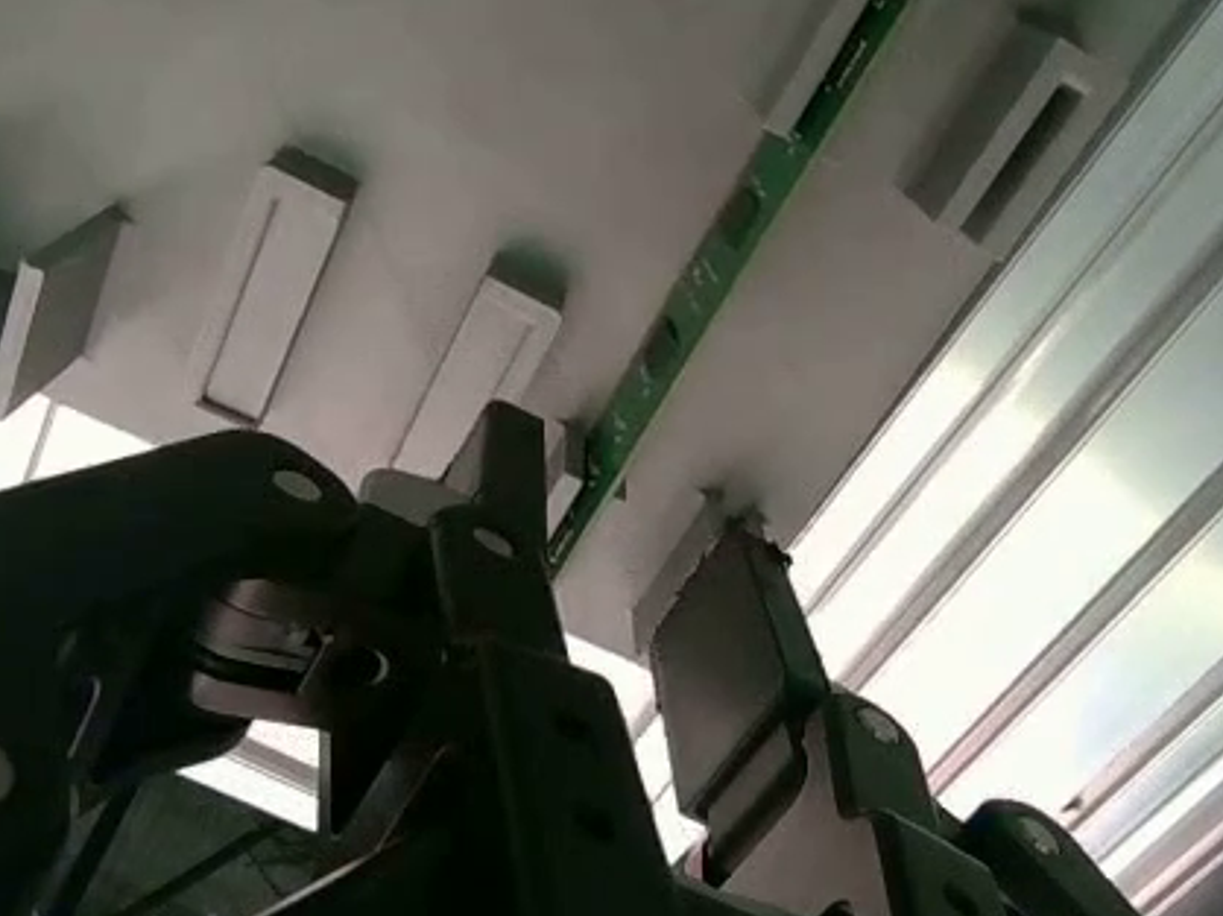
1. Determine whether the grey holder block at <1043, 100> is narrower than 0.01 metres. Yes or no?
no
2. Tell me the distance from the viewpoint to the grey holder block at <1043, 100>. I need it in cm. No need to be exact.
20 centimetres
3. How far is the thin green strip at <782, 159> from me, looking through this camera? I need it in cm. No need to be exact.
21 centimetres
